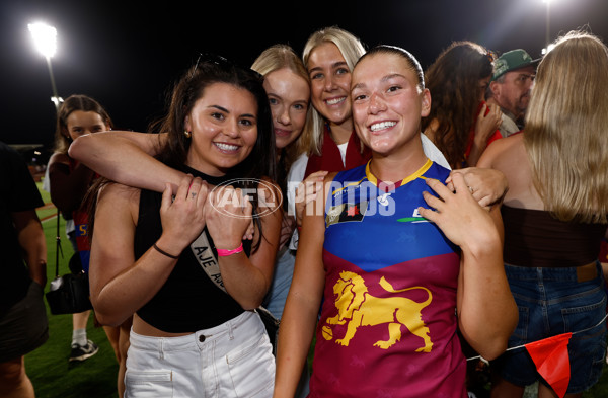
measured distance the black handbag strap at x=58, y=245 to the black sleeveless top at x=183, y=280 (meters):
0.87
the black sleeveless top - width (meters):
0.29
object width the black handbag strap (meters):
0.01
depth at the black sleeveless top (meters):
0.85
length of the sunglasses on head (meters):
0.16
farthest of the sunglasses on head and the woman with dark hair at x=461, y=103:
woman with dark hair
